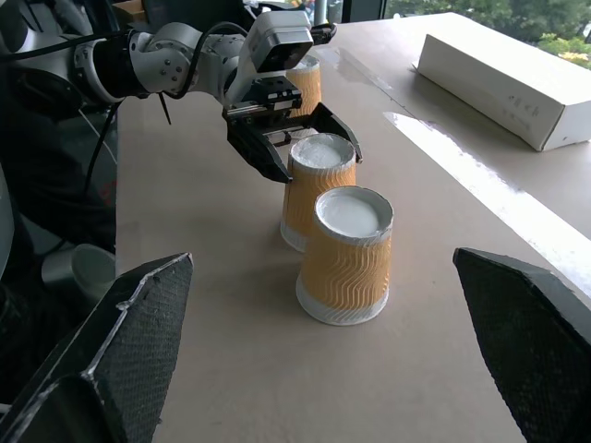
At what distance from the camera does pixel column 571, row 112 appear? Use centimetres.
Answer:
about 40.5 cm
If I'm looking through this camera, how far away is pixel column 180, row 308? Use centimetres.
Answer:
about 9.1 cm
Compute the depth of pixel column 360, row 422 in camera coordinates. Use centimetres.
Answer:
about 22.4 cm
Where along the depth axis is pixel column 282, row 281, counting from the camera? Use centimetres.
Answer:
about 30.5 cm
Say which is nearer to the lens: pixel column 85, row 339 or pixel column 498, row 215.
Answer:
pixel column 85, row 339
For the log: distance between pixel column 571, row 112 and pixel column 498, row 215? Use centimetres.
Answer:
about 16.8 cm
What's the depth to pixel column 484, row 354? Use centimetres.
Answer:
about 8.8 cm
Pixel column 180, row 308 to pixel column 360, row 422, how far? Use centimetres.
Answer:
about 18.2 cm
